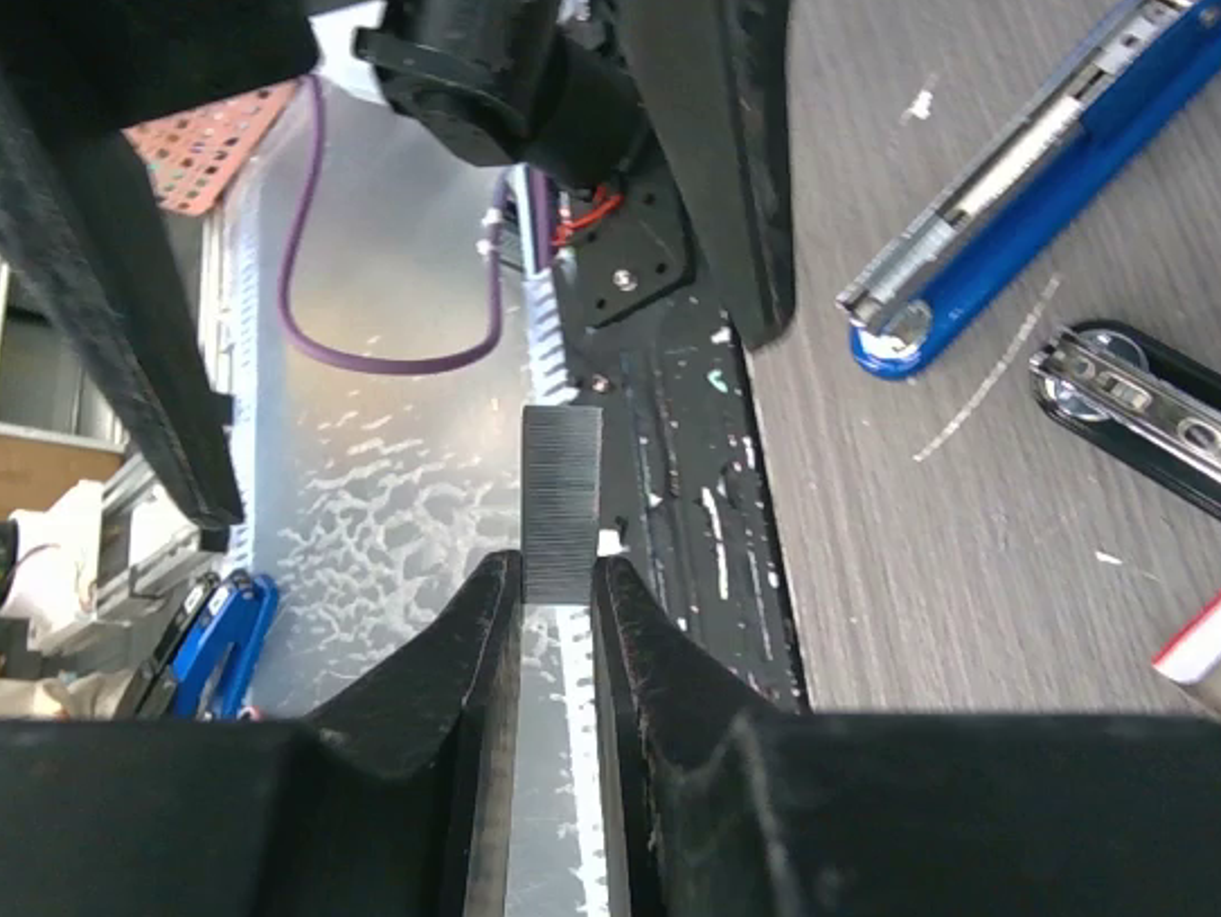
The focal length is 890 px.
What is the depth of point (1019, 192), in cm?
29.5
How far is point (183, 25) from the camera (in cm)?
14.0
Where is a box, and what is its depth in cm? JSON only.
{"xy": [1, 474], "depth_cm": 311.2}
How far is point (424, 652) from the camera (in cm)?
9.8
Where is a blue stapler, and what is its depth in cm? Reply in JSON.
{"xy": [1172, 34], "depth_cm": 26.5}
